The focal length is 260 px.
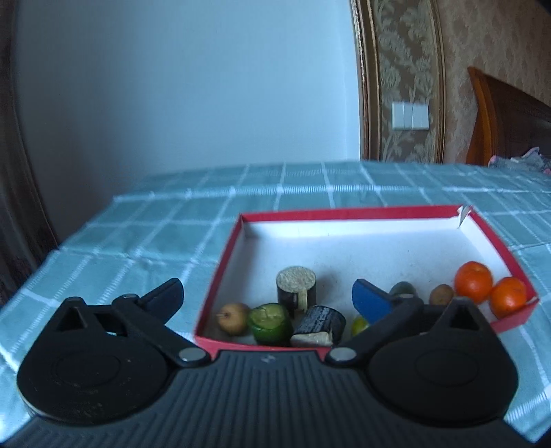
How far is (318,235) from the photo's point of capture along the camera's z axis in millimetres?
313

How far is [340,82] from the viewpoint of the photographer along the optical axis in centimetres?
73.4

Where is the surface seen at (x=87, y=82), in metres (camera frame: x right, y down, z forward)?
(-0.600, -0.455, 0.605)

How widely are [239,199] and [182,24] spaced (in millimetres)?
621

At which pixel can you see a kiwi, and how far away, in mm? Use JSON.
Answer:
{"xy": [441, 294], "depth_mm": 180}

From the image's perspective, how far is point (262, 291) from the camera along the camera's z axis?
0.245 meters

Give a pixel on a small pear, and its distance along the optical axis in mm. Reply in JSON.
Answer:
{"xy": [234, 317], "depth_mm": 188}

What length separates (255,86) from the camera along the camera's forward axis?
71.5 centimetres

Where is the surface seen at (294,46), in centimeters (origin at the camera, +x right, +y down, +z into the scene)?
(8.3, -53.8, 66.7)

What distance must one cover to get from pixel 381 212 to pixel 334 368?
0.922ft

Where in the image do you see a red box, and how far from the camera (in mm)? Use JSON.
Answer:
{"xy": [348, 213], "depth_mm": 308}

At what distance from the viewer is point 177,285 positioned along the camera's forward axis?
12.3 cm

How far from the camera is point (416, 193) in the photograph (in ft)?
1.348

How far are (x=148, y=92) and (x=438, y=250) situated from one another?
831 millimetres

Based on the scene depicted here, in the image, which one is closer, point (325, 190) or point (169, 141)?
point (325, 190)

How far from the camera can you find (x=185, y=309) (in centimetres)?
23.1

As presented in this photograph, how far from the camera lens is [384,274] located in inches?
9.57

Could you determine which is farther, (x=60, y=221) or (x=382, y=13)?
(x=60, y=221)

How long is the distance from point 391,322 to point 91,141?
3.090 ft

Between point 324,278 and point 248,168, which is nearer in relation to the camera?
point 324,278
